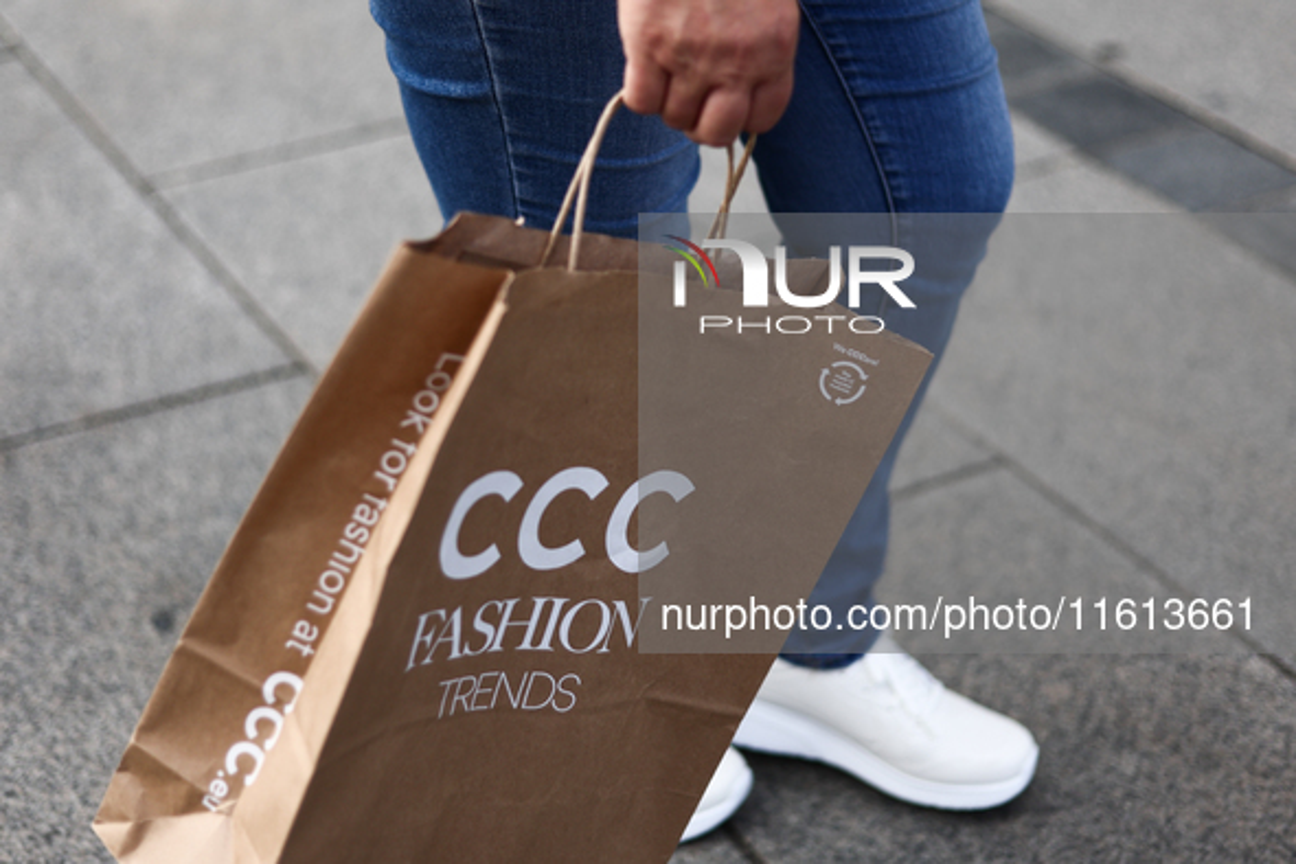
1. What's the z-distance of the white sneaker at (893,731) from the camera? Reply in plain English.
Estimated at 1.44 m.
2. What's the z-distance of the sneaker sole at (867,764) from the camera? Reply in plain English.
Estimated at 1.46 m.
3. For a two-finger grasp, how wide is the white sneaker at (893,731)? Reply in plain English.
Roughly 0.11 m.
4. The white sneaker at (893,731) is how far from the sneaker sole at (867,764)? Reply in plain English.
Straight line: 0.04 m.
